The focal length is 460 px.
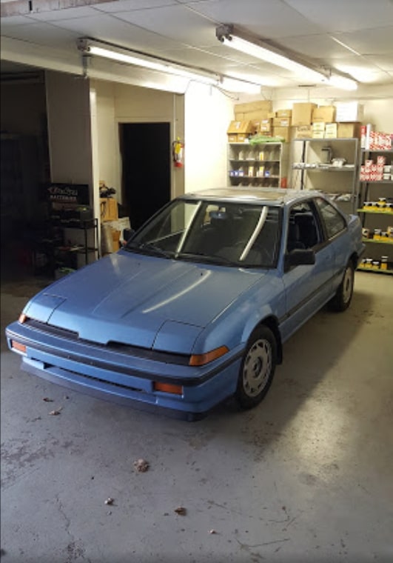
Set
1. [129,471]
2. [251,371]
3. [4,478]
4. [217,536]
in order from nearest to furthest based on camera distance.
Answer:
[4,478] < [217,536] < [129,471] < [251,371]

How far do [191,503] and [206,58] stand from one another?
380 centimetres

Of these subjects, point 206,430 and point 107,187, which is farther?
point 107,187

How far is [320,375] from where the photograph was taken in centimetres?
294

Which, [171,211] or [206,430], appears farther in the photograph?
[171,211]

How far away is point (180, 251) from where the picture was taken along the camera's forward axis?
2826mm

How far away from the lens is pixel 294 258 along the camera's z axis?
269 cm

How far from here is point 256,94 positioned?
6.16m

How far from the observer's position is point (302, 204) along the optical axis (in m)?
3.23

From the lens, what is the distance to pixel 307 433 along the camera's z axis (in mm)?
2328

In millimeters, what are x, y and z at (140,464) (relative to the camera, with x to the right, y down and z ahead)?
(-247, 816, 2045)

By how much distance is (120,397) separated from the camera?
2080 mm

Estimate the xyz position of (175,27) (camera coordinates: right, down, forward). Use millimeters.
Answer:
(-140, -1717, 3109)

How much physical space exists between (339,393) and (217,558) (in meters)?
1.40

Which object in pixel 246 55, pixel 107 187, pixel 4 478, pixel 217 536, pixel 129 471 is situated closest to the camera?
pixel 4 478

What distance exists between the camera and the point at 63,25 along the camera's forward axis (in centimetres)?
300

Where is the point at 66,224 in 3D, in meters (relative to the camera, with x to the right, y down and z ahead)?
(-0.61, -0.27, 2.17)

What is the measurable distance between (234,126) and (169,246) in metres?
3.70

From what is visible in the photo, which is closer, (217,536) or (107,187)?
(217,536)

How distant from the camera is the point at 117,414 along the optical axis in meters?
2.42

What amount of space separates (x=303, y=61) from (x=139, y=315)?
323cm

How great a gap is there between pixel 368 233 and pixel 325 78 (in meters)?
1.83

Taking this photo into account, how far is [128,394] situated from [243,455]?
2.03ft
